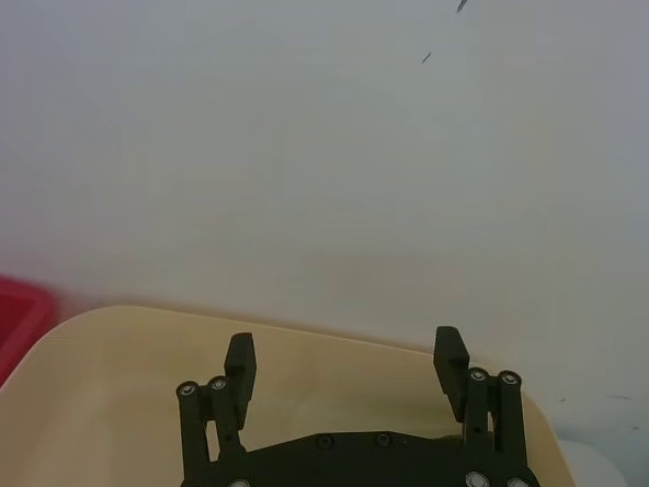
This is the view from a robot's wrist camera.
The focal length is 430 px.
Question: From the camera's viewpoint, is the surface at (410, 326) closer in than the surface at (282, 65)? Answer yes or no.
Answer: No.

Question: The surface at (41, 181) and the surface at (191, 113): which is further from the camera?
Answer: The surface at (41, 181).

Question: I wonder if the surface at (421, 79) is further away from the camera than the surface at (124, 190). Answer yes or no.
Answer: No.

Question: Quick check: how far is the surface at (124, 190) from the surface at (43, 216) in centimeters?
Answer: 6.6 cm.

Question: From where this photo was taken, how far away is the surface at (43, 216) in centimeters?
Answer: 28.1 cm.

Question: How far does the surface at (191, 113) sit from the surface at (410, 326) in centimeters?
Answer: 20.8 cm.

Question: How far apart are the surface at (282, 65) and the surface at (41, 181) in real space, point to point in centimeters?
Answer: 17.0 cm.

